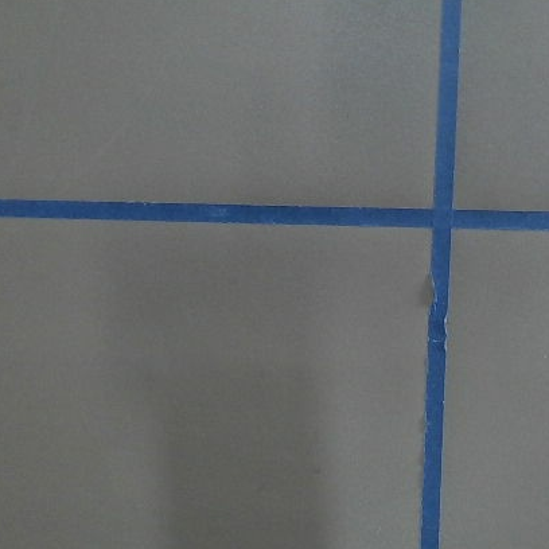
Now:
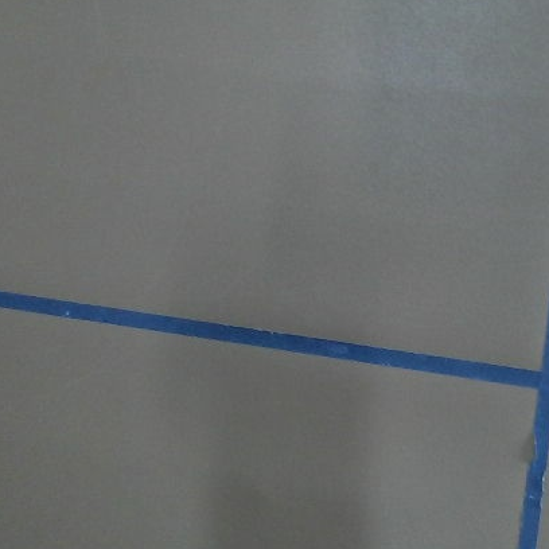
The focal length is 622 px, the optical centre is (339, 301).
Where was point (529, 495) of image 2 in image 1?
[432, 340]
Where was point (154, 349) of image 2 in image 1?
[23, 236]
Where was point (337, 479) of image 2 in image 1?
[233, 349]
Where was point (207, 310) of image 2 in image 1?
[74, 187]
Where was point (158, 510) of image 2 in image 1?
[52, 404]
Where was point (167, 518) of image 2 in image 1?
[63, 411]
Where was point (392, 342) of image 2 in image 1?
[274, 197]
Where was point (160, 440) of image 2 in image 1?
[44, 332]
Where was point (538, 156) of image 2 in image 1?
out of view
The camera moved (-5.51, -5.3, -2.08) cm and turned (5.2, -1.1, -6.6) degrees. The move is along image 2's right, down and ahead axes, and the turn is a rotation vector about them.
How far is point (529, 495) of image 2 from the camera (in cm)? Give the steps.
Match in image 1: (432, 340)
Lens distortion: small
Corrected for the turn = (432, 340) rotated by (-5.2, 1.1, 6.6) degrees = (437, 409)
Parallax in x = 437 - 529 = -92 px
Pixels from centre = 437 - 339 = 98 px
Depth = (focal length * move right - pixels from centre * move ahead) / parallax = (622 * (-5.51) - 98 * (-2.08)) / (-92) = (-3427.22 - (-203.84)) / (-92) = -3223.38 / (-92) = 35.0 cm
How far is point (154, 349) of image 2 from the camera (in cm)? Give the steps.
Match in image 1: (23, 236)
Lens distortion: small
Corrected for the turn = (23, 236) rotated by (-5.2, 1.1, 6.6) degrees = (46, 258)
Parallax in x = 46 - 154 = -108 px
Pixels from centre = 46 - 339 = -293 px
Depth = (focal length * move right - pixels from centre * move ahead) / parallax = (622 * (-5.51) - (-293) * (-2.08)) / (-108) = (-3427.22 - 609.44) / (-108) = -4036.66 / (-108) = 37.4 cm
